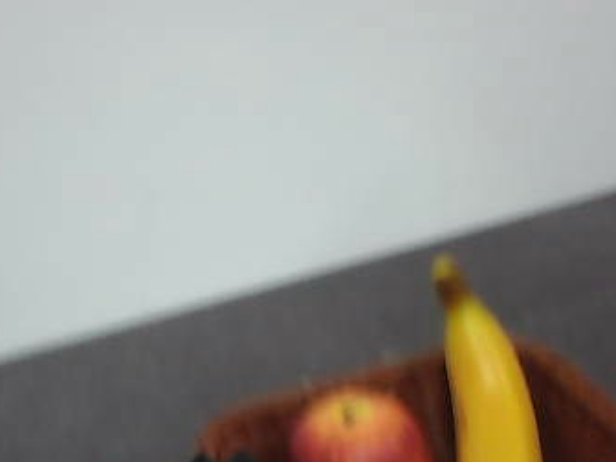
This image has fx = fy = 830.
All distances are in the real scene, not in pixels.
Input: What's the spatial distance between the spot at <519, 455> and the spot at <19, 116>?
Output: 47.3 centimetres.
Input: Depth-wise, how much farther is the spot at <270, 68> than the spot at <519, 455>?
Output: 31.8 centimetres.
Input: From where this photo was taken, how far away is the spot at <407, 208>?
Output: 77.1 centimetres.
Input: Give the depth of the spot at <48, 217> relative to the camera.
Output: 69.3 centimetres.
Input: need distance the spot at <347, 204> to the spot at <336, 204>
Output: 1.0 centimetres.
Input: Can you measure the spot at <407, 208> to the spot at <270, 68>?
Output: 18.1 centimetres.
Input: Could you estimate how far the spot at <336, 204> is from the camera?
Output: 75.2 centimetres.
